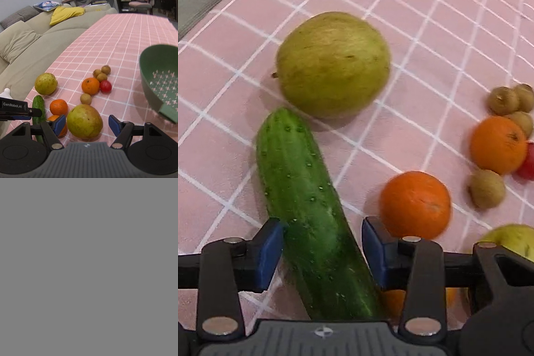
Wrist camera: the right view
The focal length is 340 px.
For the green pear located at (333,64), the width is 6.3 cm.
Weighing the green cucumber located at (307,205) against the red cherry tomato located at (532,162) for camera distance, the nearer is the green cucumber.
